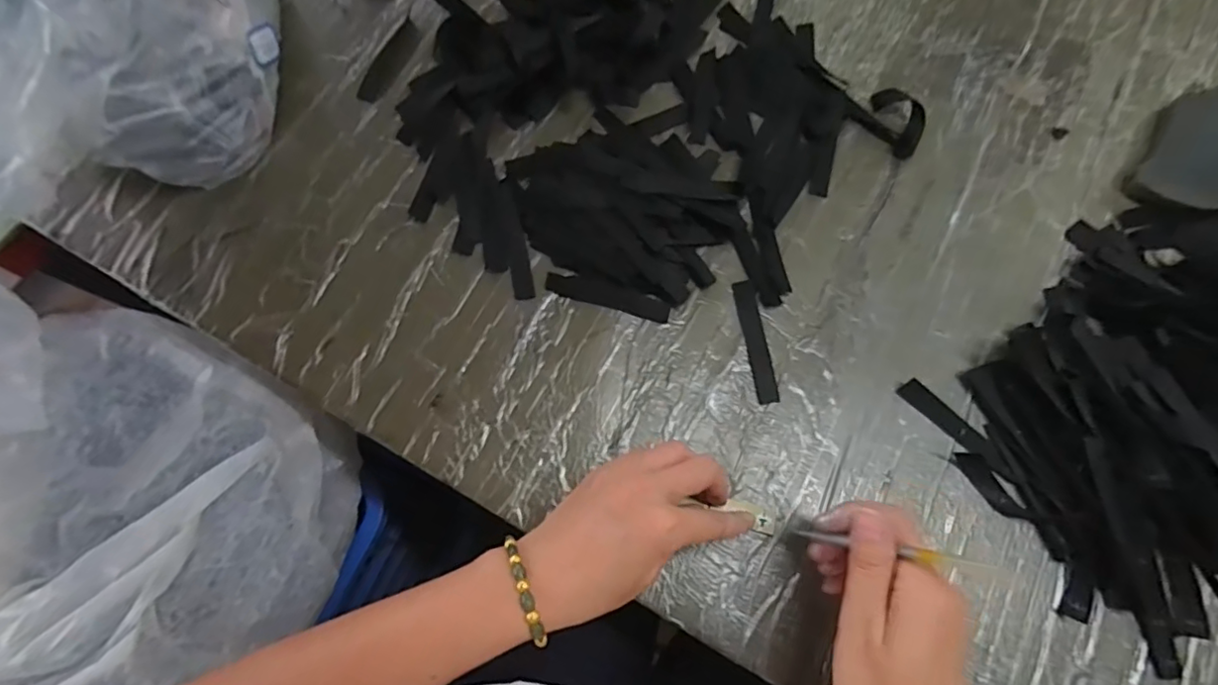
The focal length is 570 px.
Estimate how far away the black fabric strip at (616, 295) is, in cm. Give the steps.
Edge pixels: (545, 278), (669, 312)
Real size ≈ 9.3 cm
Apparent size = sqrt((669 - 545)^2 + (312 - 278)^2) = 129 px
Distance = focal length * real size / apparent size = 570 * 9.3 / 129 = 41.1 cm
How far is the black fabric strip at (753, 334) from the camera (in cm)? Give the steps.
Edge pixels: (741, 281), (770, 404)
Real size ≈ 9.0 cm
Apparent size = sqrt((770 - 741)^2 + (404 - 281)^2) = 126 px
Distance = focal length * real size / apparent size = 570 * 9.0 / 126 = 40.7 cm
